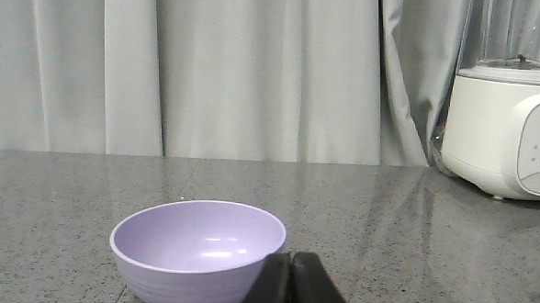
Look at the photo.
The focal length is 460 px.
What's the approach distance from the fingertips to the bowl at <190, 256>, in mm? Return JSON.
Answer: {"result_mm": 247}
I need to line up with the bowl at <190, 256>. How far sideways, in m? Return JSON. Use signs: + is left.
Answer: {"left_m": 0.087}
